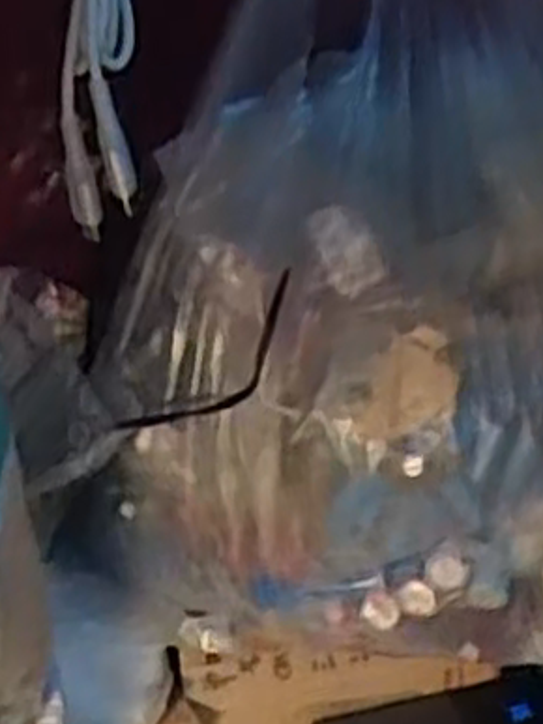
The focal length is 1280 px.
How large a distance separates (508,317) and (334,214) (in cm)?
7.2

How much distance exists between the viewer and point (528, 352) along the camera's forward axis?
44.7 cm

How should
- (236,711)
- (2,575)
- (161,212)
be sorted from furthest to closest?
1. (236,711)
2. (161,212)
3. (2,575)

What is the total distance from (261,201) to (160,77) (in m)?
0.110

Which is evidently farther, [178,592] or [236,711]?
[236,711]

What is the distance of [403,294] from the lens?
45.1cm

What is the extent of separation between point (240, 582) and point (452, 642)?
0.085 meters

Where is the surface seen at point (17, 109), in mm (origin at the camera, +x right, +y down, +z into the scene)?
(-105, -105, 561)

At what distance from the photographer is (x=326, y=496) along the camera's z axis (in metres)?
0.448

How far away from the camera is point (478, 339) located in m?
0.446

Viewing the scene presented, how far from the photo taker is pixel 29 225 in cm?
57.7

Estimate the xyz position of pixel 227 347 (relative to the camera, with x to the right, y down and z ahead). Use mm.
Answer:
(-15, -5, 459)

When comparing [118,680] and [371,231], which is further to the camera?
[118,680]

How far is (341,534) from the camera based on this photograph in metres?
0.455

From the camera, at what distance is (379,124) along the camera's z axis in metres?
0.462

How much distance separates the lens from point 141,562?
53.6 centimetres

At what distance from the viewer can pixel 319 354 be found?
456 millimetres

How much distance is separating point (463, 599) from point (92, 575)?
182 millimetres

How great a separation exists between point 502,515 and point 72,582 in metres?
0.211

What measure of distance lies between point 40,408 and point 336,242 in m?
0.131

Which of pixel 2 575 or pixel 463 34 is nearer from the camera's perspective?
pixel 2 575

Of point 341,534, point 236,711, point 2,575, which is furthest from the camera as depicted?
point 236,711

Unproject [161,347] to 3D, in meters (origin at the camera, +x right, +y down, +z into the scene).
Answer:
(-0.042, -0.005, 0.507)
